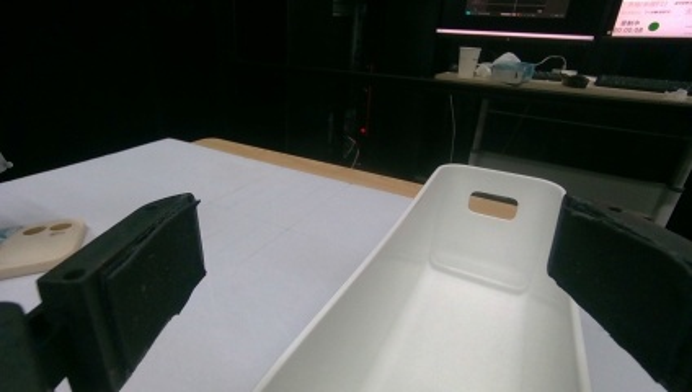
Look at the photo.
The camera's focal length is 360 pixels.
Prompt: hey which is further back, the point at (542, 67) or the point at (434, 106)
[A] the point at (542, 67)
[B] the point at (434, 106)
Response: B

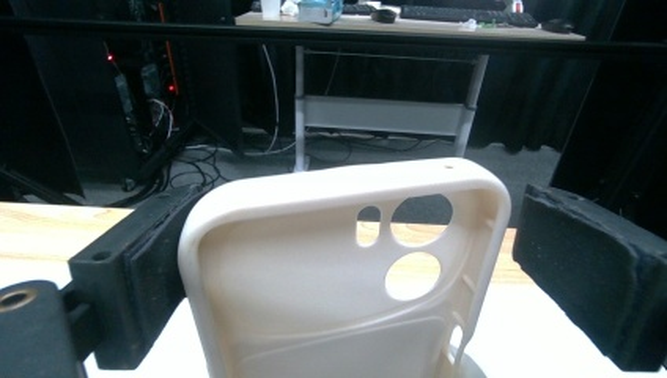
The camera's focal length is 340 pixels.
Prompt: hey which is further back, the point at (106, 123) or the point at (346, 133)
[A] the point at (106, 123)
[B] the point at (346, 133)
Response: B

